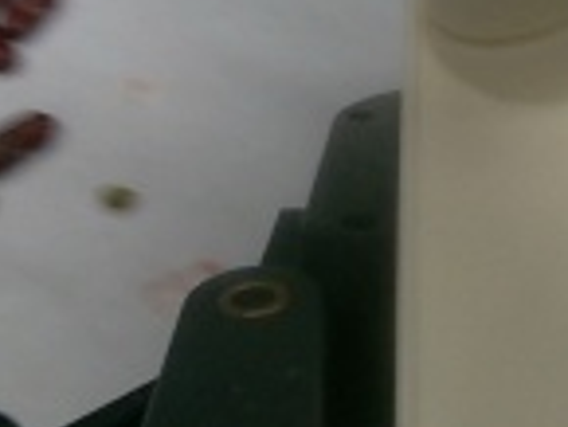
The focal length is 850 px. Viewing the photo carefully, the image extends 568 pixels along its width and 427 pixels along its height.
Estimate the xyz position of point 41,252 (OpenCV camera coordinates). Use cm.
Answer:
(-4.2, 0.7, 16.4)

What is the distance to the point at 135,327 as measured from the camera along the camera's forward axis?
6.24 inches

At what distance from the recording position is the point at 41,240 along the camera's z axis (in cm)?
16.5

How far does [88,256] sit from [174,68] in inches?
1.80

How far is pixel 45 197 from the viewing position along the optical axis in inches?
6.66

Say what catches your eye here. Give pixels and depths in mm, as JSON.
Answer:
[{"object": "brush", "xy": [558, 319], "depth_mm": 74}]

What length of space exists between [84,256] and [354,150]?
0.270ft

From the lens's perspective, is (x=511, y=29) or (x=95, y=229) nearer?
(x=511, y=29)

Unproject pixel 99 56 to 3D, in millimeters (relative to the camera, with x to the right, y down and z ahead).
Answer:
(-38, -33, 186)

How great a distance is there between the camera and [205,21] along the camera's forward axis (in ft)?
0.631

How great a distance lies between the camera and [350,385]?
80 mm

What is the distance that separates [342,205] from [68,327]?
0.276 feet

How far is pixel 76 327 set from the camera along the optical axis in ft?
0.518

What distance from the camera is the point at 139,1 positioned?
0.194 meters

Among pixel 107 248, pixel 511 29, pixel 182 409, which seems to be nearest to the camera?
pixel 182 409

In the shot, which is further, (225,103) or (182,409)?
(225,103)

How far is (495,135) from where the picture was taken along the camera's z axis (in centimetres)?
8.7

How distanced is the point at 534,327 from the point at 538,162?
1.8 centimetres
